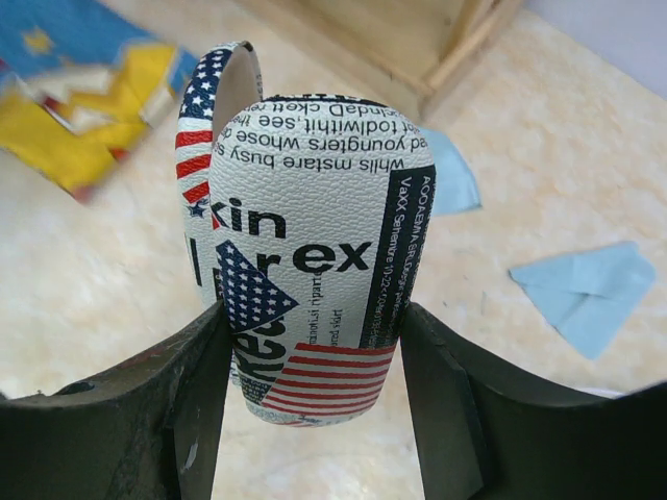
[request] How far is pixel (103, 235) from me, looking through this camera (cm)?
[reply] 37.8 cm
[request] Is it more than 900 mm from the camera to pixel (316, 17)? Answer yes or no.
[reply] No
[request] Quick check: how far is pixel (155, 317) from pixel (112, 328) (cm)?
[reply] 3.8 cm
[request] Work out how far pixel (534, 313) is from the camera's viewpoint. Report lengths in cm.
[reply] 40.2 cm
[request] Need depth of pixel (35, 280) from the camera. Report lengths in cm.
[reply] 36.0 cm
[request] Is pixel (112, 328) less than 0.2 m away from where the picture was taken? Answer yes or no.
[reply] No
